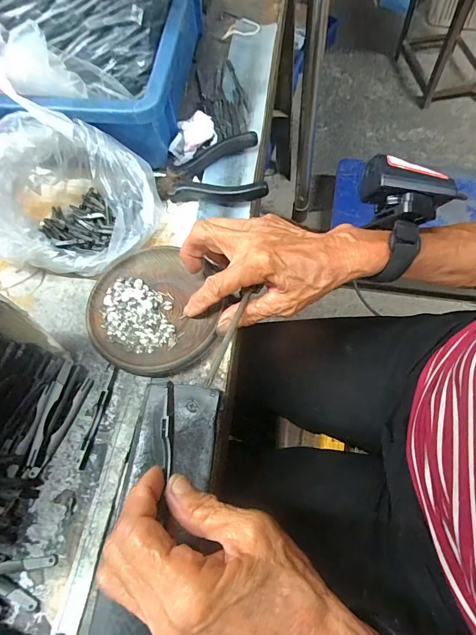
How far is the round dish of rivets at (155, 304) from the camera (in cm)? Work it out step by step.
Edges: (86, 307), (223, 307)
Actual span ≈ 11.5 cm
Apparent span = 223 − 86 = 137 px
Focal length ≈ 350 px
Depth = focal length × actual span ÷ apparent span = 350 × 11.5 ÷ 137 = 29.4 cm
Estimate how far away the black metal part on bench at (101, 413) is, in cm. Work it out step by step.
Edges: (115, 367), (78, 470)
Actual span ≈ 8.4 cm
Apparent span = √((115 − 78)² + (470 − 367)²) = 109 px
Depth = focal length × actual span ÷ apparent span = 350 × 8.4 ÷ 109 = 27.0 cm
